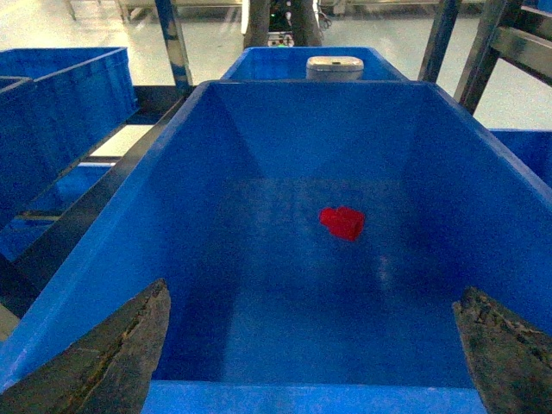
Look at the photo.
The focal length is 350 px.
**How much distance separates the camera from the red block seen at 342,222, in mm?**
Around 477 millimetres.

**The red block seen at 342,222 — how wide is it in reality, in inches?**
Just about 1.8 inches.

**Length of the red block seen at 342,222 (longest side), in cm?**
That's around 6.5 centimetres.

